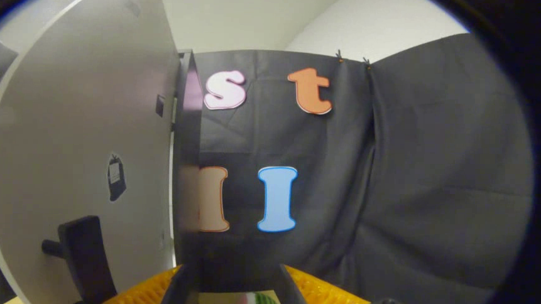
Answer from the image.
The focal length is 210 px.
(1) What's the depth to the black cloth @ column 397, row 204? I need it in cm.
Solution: 64.9cm from the camera.
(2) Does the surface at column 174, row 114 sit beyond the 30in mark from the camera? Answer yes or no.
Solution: No.
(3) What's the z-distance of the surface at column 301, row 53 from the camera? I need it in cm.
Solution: It's about 86.1cm away.
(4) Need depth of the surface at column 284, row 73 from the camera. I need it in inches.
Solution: That's 32.8in.
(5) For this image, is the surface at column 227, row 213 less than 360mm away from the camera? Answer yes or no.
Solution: No.
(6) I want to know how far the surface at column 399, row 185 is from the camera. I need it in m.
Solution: I'd estimate 0.663m.
